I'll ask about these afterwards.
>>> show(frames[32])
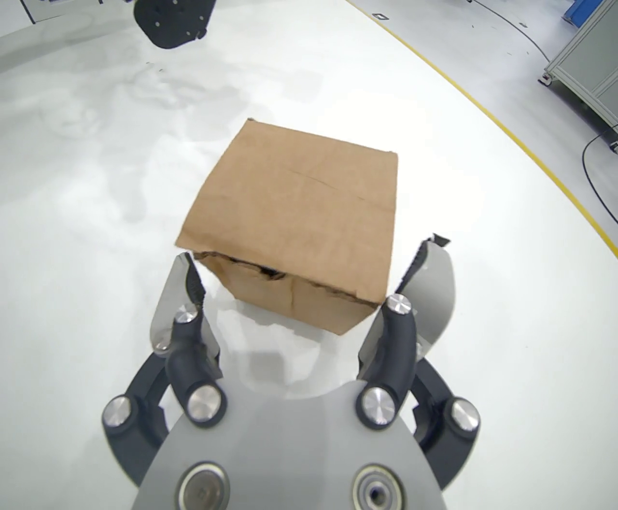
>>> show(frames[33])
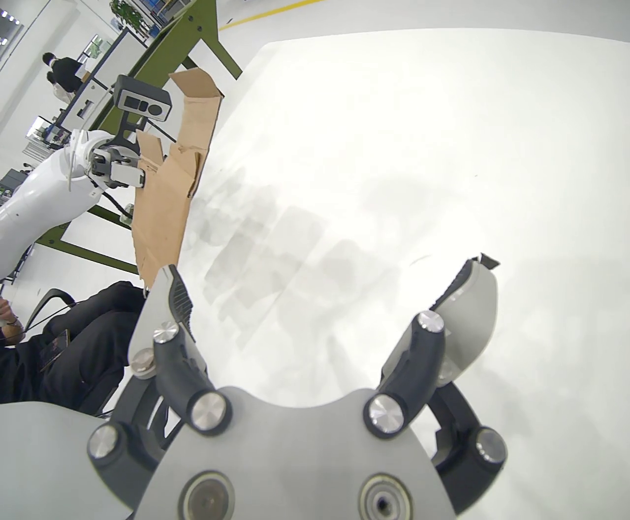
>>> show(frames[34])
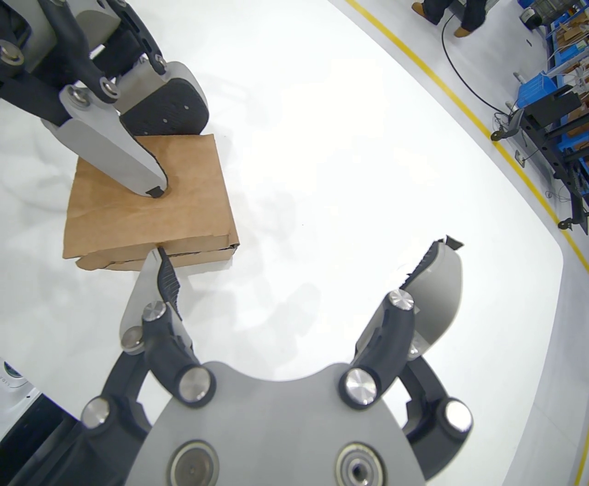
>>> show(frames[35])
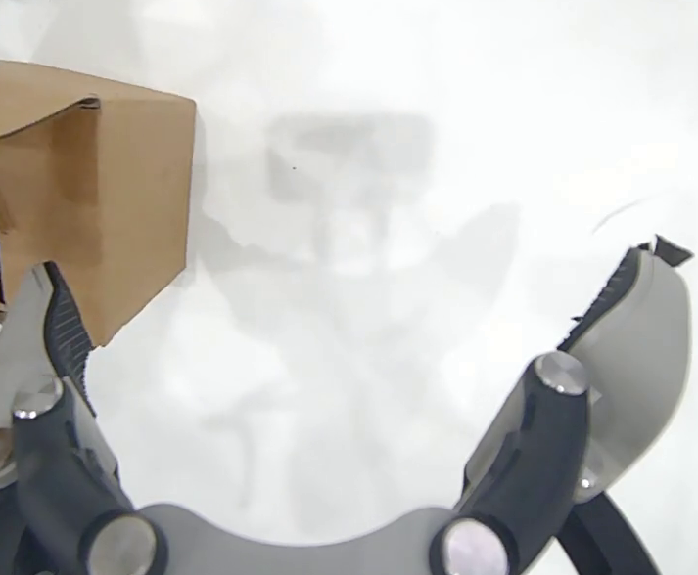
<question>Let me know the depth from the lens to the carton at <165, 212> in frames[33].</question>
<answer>about 243mm</answer>
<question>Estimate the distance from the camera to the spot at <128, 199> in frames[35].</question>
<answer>about 153mm</answer>
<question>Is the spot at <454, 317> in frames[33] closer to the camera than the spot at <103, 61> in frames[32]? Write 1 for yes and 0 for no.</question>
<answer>1</answer>
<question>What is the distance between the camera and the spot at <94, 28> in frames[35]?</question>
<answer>about 182mm</answer>
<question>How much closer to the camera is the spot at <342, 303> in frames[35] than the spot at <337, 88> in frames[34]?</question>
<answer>73mm</answer>
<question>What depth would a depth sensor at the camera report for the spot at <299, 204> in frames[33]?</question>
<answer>about 344mm</answer>
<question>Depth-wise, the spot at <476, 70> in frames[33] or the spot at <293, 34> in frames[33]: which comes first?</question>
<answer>the spot at <476, 70> in frames[33]</answer>
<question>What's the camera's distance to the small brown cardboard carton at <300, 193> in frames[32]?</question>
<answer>about 93mm</answer>
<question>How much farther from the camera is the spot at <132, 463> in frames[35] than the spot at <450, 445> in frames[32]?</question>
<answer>211mm</answer>
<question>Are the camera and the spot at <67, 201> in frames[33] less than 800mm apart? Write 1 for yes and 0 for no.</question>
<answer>1</answer>
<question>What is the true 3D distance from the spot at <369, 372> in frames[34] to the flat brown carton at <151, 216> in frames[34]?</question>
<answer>about 124mm</answer>
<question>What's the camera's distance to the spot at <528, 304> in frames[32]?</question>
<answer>about 187mm</answer>
